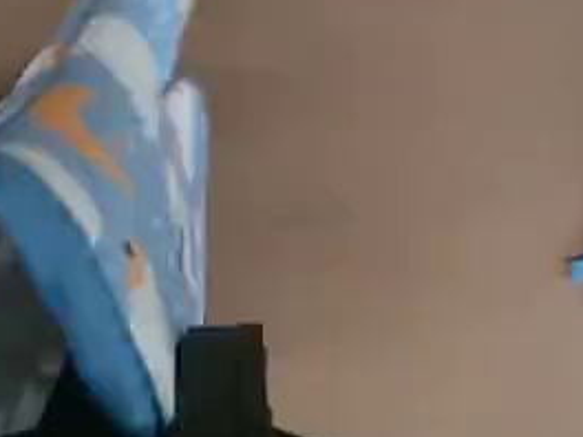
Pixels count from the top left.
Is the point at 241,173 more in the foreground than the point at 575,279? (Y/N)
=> Y
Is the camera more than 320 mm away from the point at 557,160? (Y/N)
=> Y
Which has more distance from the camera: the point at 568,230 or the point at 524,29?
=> That would be the point at 568,230.
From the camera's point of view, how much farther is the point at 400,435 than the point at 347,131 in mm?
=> by 113 mm
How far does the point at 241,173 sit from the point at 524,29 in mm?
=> Roughly 164 mm.
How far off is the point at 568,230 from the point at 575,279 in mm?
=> About 35 mm apart.
